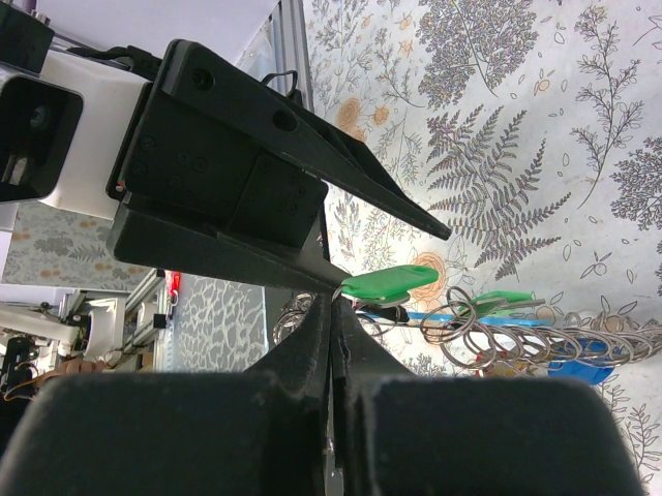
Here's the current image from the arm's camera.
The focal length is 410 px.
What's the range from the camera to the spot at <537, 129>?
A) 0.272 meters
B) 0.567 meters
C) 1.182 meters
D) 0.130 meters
A) 0.272 meters
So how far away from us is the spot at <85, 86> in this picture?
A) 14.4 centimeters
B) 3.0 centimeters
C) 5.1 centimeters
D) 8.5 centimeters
A) 14.4 centimeters
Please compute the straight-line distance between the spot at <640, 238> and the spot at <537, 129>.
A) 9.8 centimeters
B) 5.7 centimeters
A) 9.8 centimeters
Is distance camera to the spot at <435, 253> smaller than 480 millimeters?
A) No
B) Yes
B) Yes
